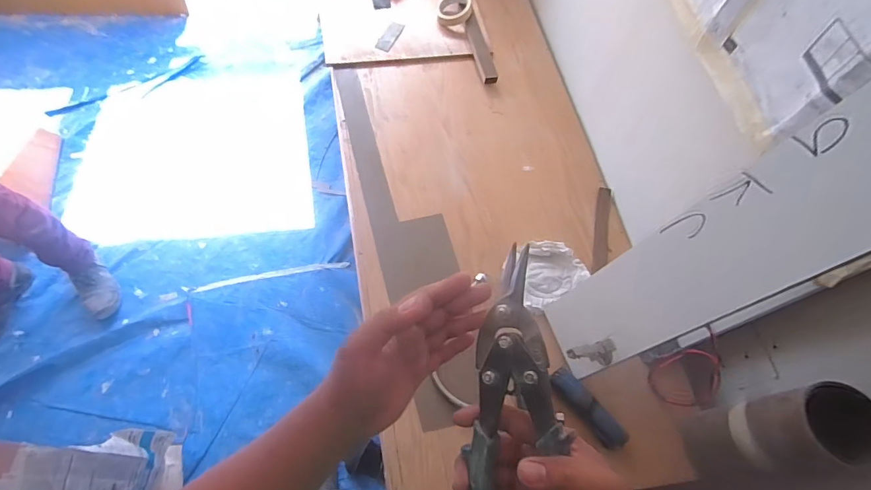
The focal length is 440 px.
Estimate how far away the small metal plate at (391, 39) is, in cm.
124.0
